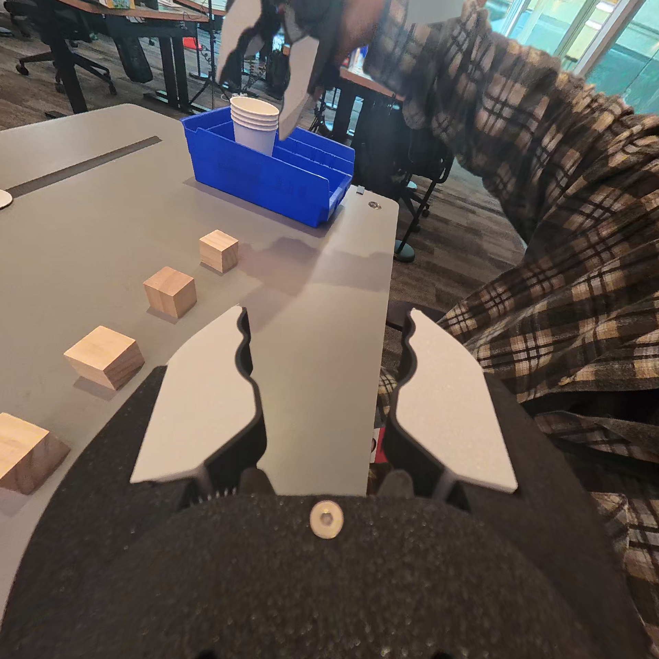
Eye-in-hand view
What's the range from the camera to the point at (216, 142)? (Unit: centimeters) I'd say 48.4 cm.
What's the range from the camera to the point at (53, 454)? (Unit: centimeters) It's 21.9 cm away.
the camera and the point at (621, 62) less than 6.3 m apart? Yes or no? yes
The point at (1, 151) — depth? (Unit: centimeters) Approximately 46.1 cm.
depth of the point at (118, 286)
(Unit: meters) It's about 0.351 m away.
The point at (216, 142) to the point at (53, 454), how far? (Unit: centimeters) approx 50.3 cm
